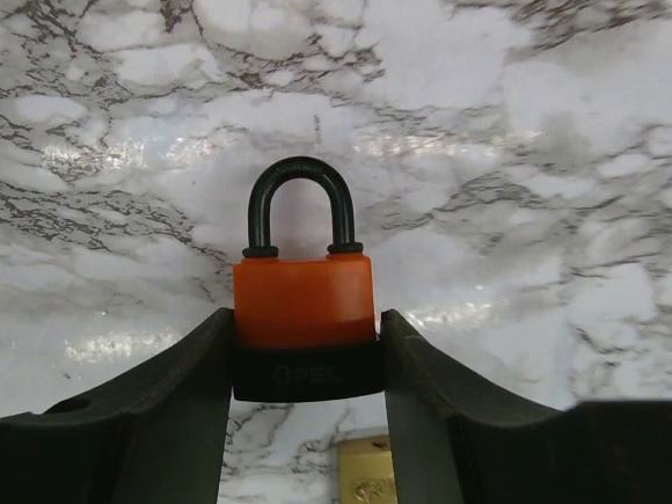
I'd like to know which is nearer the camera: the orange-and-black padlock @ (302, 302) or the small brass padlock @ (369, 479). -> The orange-and-black padlock
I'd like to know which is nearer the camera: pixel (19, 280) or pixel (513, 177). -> Pixel (19, 280)
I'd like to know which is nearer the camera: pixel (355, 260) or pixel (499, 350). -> Pixel (355, 260)
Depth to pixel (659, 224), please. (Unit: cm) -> 19.8 cm
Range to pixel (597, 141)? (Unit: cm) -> 18.6 cm
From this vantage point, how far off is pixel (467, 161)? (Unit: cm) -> 17.8 cm
